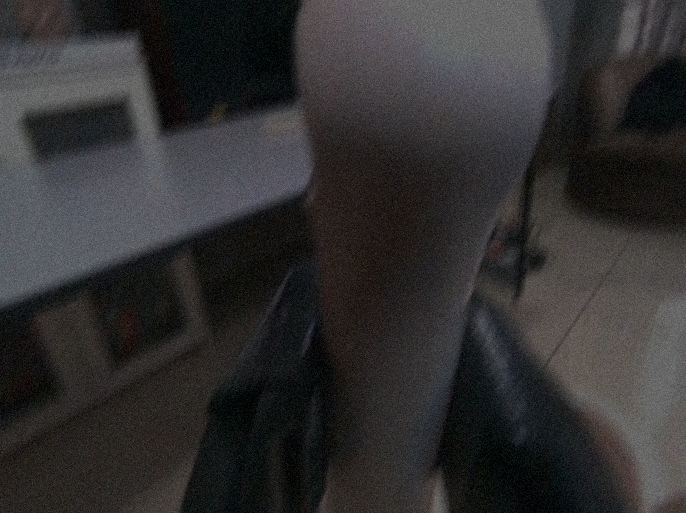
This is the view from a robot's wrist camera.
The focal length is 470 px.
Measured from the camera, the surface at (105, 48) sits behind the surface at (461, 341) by 0.931 meters.
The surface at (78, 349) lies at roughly 1.087 meters from the camera.
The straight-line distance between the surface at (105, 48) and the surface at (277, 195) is 0.697 meters.
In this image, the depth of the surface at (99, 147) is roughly 1.047 meters.
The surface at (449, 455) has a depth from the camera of 0.071 meters.
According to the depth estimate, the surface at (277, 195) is 0.603 meters from the camera.
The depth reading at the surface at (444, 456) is 0.073 meters.
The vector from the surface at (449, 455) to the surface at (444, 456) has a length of 0.003 meters.
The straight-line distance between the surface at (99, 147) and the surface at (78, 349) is 0.474 meters.
